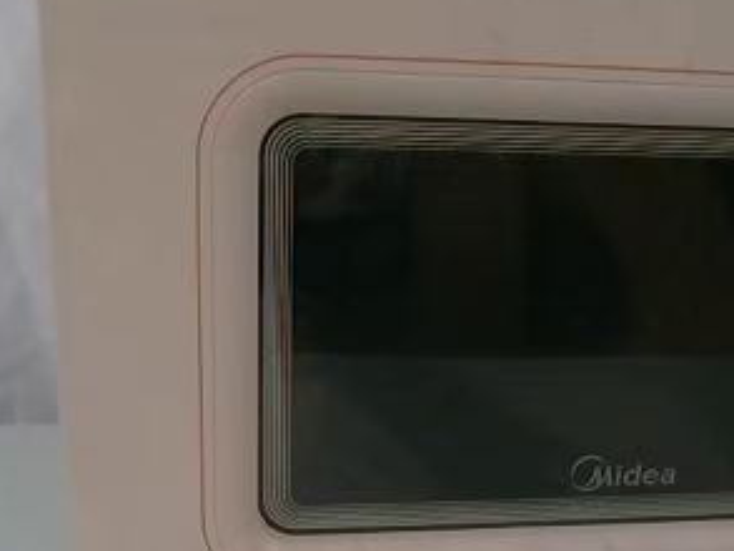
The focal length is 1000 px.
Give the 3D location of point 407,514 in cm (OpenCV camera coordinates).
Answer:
(1.3, 7.4, 30.6)

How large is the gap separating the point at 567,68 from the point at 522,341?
0.081 metres

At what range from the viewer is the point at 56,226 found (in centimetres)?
26.3

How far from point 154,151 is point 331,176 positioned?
4.7 centimetres

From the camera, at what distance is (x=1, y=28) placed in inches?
22.32

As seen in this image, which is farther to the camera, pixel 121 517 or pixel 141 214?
pixel 121 517

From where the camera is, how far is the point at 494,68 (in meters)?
0.260

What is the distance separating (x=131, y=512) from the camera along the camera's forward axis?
0.289m

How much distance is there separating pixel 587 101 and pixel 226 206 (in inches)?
3.97

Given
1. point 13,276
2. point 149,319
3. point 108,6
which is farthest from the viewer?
point 13,276

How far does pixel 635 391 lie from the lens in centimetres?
30.2

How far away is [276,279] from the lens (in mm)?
277

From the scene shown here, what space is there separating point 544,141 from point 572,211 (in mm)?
23

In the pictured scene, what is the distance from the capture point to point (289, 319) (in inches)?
11.12

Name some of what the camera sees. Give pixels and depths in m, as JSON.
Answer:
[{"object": "microwave door", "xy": [632, 324], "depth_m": 0.295}]

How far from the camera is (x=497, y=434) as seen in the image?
30.1cm

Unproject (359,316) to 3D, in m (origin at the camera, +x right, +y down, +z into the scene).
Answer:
(-0.002, 0.012, 0.285)

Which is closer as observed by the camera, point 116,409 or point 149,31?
point 149,31
